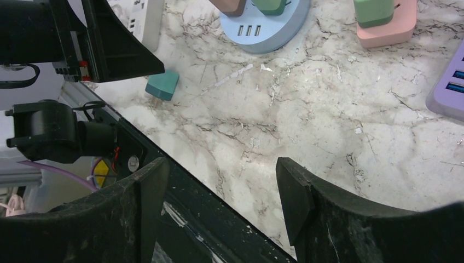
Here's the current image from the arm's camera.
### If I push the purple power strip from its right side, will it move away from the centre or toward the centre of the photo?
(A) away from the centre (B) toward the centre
B

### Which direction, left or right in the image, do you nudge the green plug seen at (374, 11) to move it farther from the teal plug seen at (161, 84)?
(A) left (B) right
B

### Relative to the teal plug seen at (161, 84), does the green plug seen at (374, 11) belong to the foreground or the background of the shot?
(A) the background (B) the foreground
B

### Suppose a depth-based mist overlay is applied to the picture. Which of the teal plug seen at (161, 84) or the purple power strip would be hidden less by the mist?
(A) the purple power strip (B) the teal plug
A

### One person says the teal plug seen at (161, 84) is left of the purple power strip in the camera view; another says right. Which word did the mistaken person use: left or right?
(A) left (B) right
B

